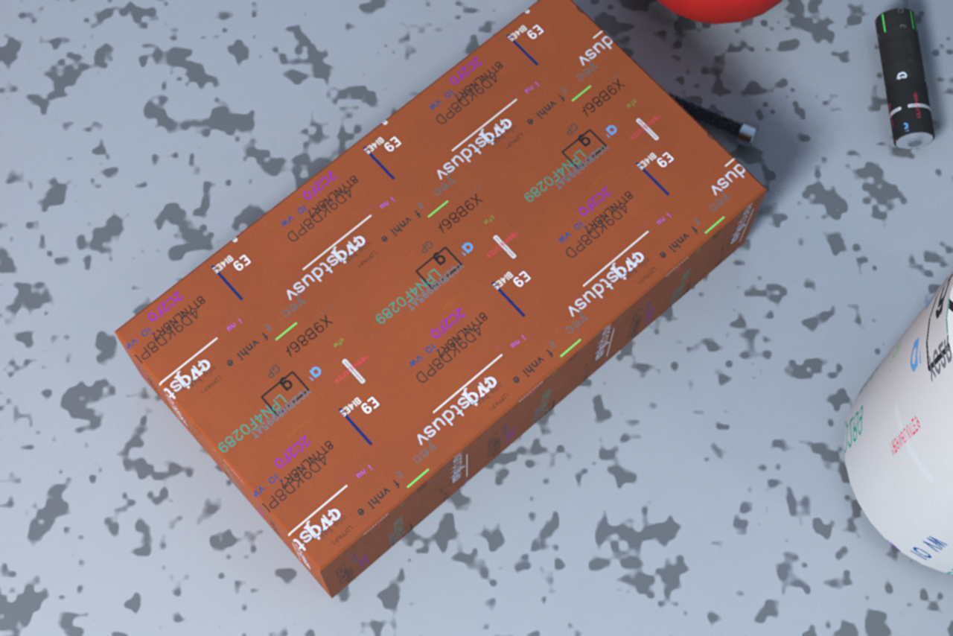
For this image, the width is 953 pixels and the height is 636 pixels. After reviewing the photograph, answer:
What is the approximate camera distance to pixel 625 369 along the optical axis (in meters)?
0.550

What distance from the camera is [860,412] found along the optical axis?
1.697 feet

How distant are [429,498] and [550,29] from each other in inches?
6.38

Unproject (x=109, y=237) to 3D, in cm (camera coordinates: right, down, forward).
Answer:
(-12.9, -2.8, 56.5)

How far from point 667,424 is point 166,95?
0.709ft

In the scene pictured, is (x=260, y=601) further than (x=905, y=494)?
Yes

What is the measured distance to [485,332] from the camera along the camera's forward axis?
504mm

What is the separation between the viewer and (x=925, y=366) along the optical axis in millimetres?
441

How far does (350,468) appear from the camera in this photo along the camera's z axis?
489mm

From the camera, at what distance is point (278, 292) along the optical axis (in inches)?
20.00

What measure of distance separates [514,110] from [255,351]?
117 mm

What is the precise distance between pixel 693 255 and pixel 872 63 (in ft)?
0.417

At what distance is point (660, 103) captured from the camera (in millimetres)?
531

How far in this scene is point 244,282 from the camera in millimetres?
509

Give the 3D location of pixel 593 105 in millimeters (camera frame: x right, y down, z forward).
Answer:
(39, -70, 531)

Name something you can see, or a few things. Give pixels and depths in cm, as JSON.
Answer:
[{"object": "box", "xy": [442, 286], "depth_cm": 50.9}, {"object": "battery", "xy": [904, 79], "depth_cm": 57.3}]

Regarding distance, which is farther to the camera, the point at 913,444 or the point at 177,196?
the point at 177,196

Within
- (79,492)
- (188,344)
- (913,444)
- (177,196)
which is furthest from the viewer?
(177,196)
